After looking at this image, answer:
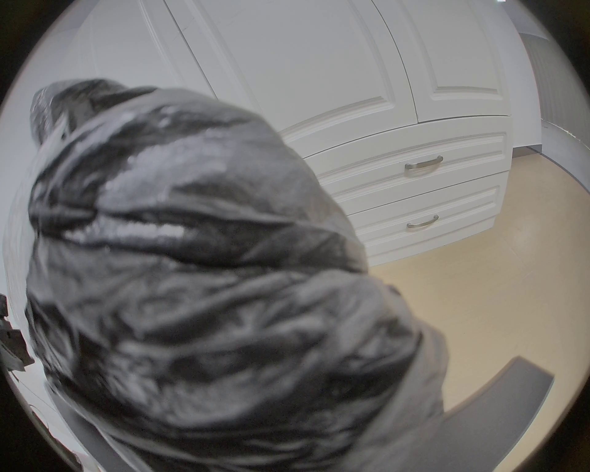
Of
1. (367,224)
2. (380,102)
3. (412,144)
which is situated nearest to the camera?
(380,102)

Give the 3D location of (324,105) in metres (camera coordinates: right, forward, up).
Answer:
(0.059, 0.267, 0.267)

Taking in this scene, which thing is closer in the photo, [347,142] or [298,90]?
[298,90]

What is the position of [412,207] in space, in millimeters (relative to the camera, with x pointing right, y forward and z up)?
(329, 383, 82)

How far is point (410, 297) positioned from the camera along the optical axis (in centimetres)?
41.4

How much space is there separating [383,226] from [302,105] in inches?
15.02

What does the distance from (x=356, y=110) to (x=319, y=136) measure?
0.097 meters

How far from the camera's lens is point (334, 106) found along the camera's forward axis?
26.5 centimetres

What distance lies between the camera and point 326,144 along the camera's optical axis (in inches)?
12.50

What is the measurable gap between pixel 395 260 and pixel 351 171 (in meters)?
0.388

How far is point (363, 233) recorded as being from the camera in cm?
46.0

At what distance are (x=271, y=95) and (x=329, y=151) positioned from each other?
0.576 feet

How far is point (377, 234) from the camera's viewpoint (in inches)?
17.90

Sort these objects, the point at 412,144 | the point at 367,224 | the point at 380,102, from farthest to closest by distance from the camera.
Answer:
the point at 367,224
the point at 412,144
the point at 380,102

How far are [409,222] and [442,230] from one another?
5.90 inches

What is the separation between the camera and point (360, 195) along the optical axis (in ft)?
1.258

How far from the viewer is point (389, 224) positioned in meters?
0.430

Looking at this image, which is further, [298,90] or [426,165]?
[426,165]

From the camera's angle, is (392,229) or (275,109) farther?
(392,229)

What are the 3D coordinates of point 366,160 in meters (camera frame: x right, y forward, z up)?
(0.163, 0.327, 0.174)

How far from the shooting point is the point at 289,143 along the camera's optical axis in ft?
1.057

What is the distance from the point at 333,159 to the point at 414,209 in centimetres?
27.7

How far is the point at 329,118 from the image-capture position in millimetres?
282
